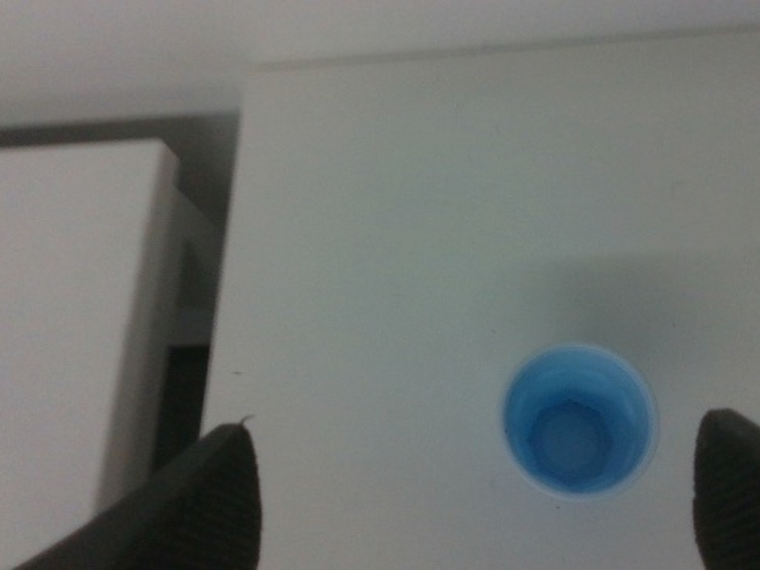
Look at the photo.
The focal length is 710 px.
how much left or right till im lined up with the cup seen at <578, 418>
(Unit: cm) It's 6.5 cm right.
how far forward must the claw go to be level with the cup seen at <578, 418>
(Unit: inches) I'd say 9.4 in.
